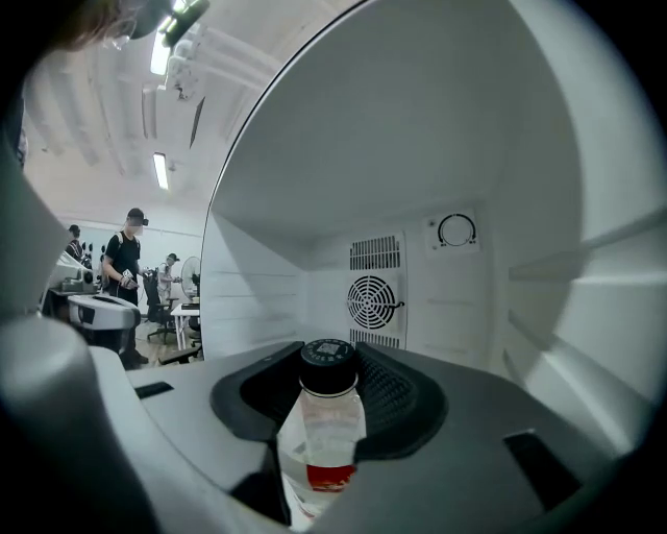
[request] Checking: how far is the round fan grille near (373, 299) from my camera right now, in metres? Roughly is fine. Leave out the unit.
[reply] 0.24
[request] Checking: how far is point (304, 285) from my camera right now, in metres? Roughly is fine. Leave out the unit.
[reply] 0.35
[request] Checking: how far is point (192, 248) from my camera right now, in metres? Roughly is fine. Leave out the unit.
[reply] 3.11
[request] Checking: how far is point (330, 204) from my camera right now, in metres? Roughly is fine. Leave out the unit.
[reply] 0.20
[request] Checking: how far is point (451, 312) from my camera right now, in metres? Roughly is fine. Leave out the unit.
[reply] 0.17
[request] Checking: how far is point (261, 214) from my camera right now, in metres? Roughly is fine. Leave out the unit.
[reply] 0.23
